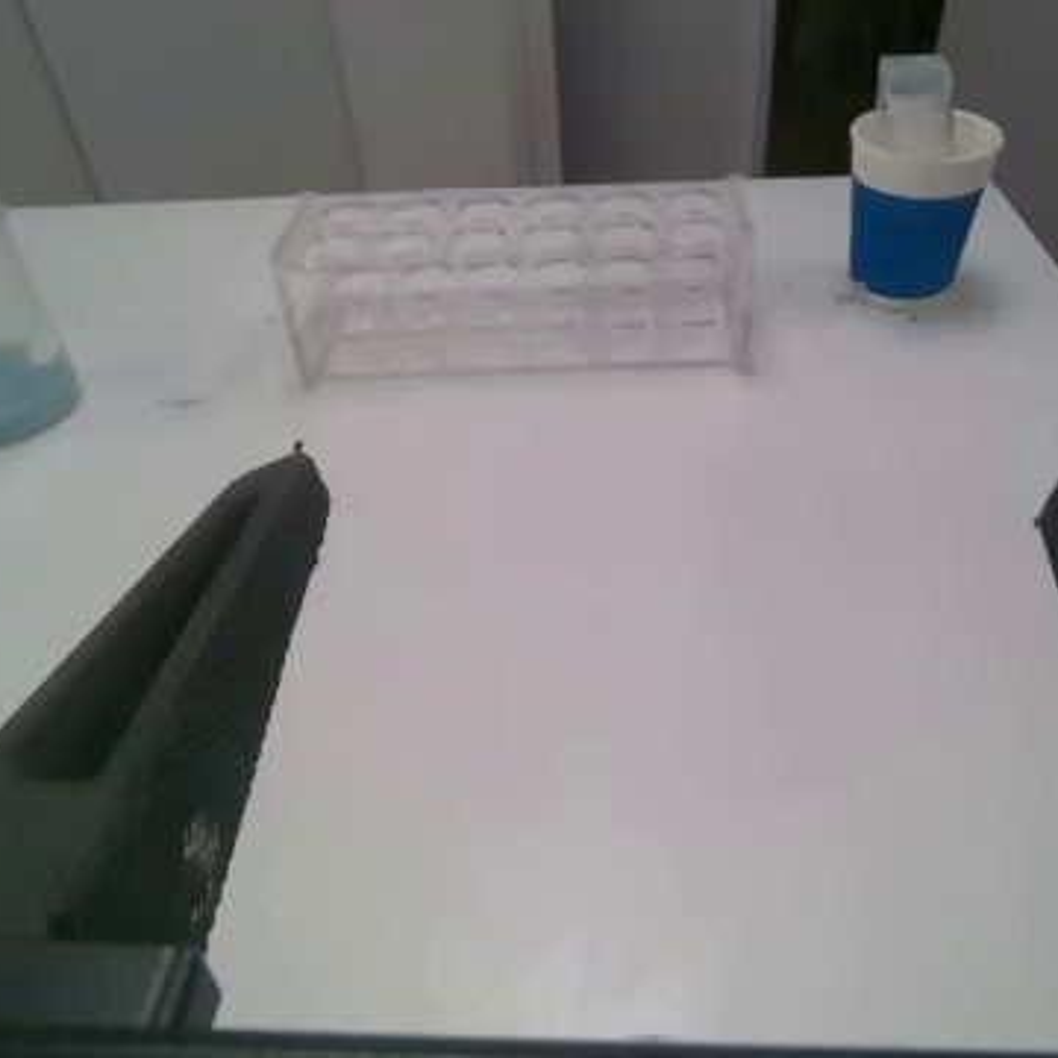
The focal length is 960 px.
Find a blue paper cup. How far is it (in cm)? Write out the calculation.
Pixel: (915, 192)
Endpoints: (853, 207), (977, 207)
Apparent size = 977 - 853 = 124 px
Physical size ≈ 6.3 cm
Depth = focal length × physical size / apparent size = 960 × 6.3 / 124 = 48.8 cm
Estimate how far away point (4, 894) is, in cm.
6.6
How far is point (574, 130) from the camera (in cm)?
134.1
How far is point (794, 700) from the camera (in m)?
0.35
